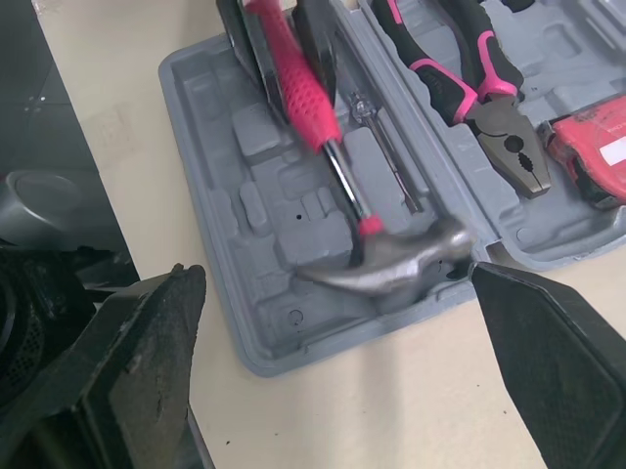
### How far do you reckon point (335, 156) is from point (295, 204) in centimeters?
3.3

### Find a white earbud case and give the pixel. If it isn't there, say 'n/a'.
n/a

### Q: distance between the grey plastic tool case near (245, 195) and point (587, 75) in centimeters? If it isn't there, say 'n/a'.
19.8

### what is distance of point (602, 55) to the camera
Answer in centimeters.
21.1

